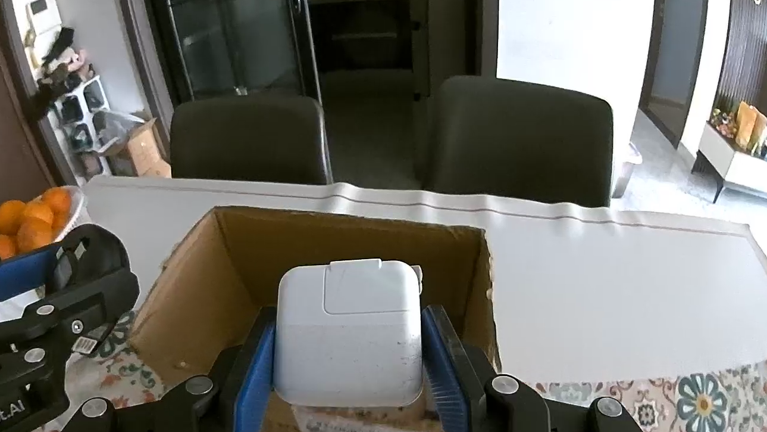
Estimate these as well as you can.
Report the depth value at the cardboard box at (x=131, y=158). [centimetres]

Approx. 157.5cm

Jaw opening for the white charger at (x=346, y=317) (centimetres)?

Approx. 4.0cm

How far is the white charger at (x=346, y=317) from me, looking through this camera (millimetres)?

Approx. 99mm

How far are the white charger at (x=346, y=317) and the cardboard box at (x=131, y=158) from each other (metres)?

Approx. 1.862m

